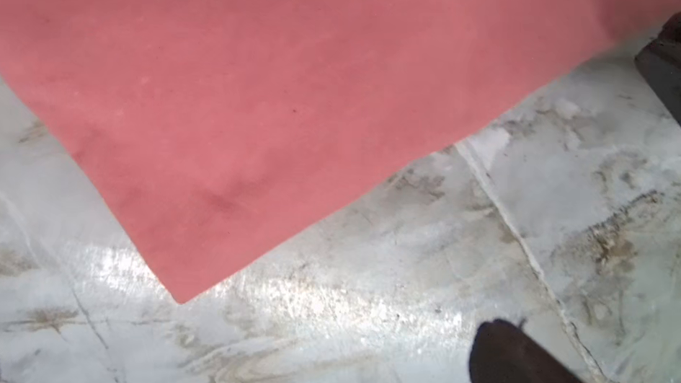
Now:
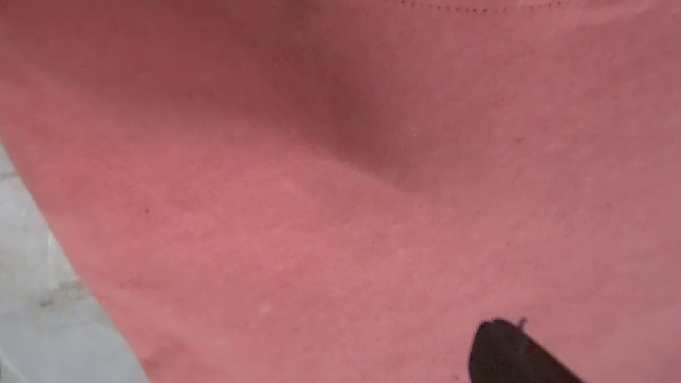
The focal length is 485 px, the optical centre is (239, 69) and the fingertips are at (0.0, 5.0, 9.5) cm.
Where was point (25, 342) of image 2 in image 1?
[10, 173]
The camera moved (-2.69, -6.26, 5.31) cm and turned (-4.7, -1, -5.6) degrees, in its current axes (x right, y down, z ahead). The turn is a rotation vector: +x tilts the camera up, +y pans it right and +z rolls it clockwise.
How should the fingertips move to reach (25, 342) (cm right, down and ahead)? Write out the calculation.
Match in image 1: (10, 173)
Lens distortion: small
Without the rotation = (10, 173) rotated by (4.7, 1, 5.6) degrees = (16, 110)
Shift in y = 110 − 342 = -232 px
Pixels from centre = 110 − 69 = 41 px
Depth = (focal length × move down − pixels from centre × move ahead) ÷ shift = (485 × (-6.26) − 41 × 5.31) ÷ (-232) = (-3036.1 − 217.71) ÷ (-232) = -3253.81 ÷ (-232) = 14.0 cm
Right of the camera ≈ -6.2 cm
Down from the camera ≈ 7.3 cm
From the fingertips = (right, down, depth) − fingertips = (-6.2, 7.3, 14.0) − (0.0, 5.0, 9.5) = (-6.2, 2.3, 4.5) cm
Between the fingers? no
